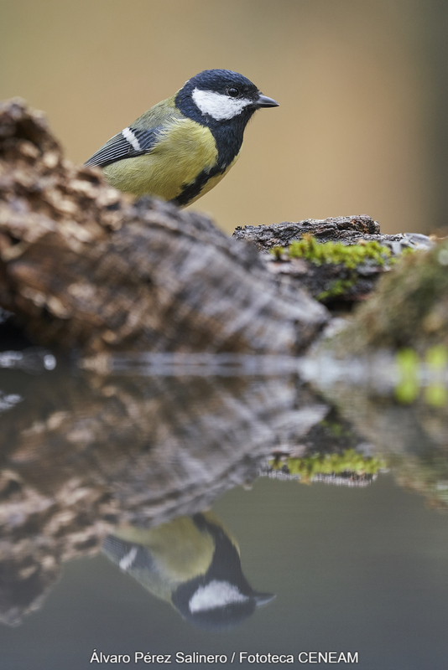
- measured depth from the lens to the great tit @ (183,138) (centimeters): 34.4
